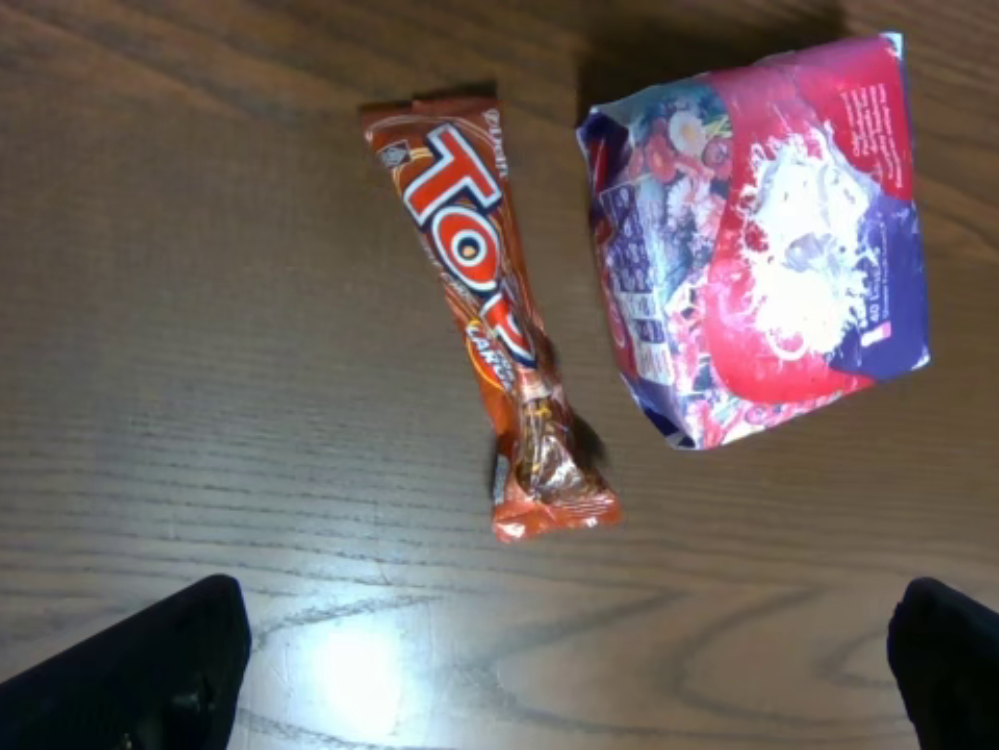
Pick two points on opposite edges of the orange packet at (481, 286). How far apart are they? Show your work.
Real size ≈ 16.9 cm
Edges: (426, 103), (555, 528)
Size in pixels = √((555 − 426)² + (528 − 103)²) = 444 px
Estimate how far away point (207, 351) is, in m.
0.245
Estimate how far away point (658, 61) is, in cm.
27.6
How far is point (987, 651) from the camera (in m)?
0.074
